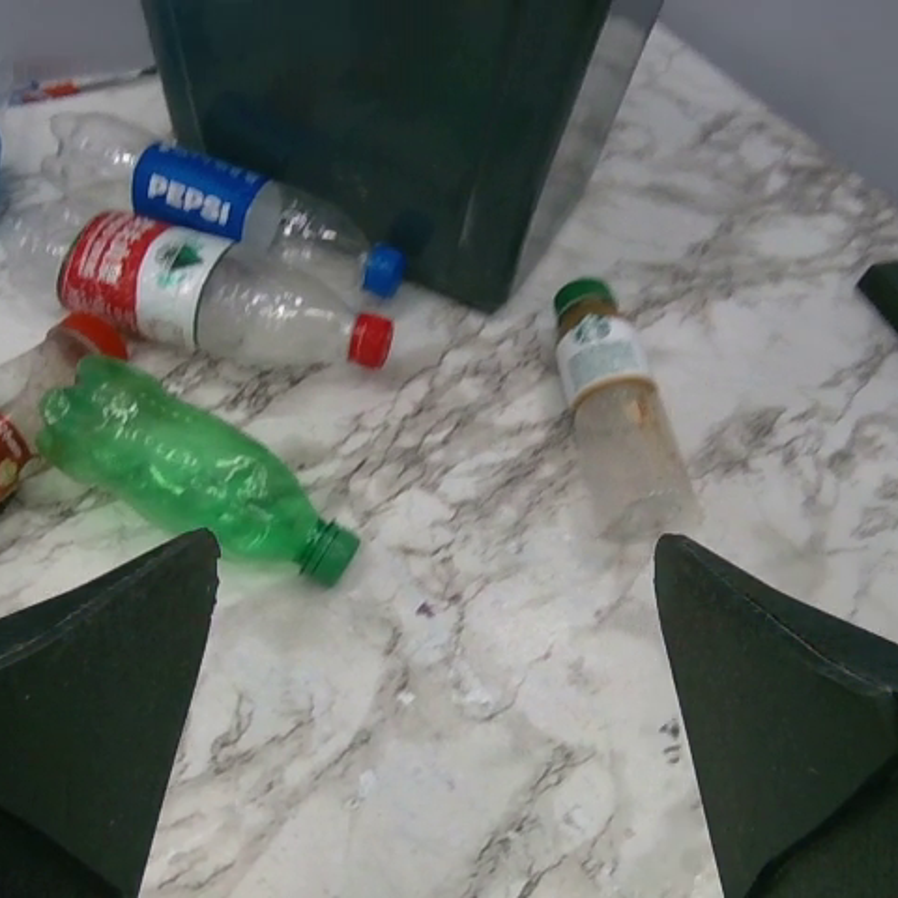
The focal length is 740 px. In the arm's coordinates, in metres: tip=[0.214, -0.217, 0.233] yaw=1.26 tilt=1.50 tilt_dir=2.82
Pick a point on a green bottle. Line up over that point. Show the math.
Green bottle: at (182, 470)
Going straight down, the gripper lands at: (368, 788)
Gap right in the picture ~ -0.098 m
Gap up in the picture ~ 0.123 m
Picture right, in the arm's axes = (cos(yaw), sin(yaw)) = (cos(1.26), sin(1.26)) = (0.306, 0.952)
Picture up, in the arm's axes = (-sin(yaw), cos(yaw)) = (-0.952, 0.306)
Move = gap right * picture right + gap up * picture up = -0.098 * (0.306, 0.952) + 0.123 * (-0.952, 0.306) = (-0.147, -0.056) m
Target = tip + move = (0.214, -0.217) + (-0.147, -0.056) = (0.067, -0.273) m
Distance to move = sqrt((-0.147)**2 + (-0.056)**2) = 0.157 m
Lined up before moving (within 0.02 m)? 0.157 >= 0.02, so no
